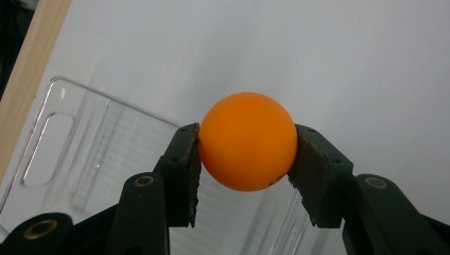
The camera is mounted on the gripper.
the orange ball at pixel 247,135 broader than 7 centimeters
no
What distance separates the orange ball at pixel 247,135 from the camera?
7.5 centimeters
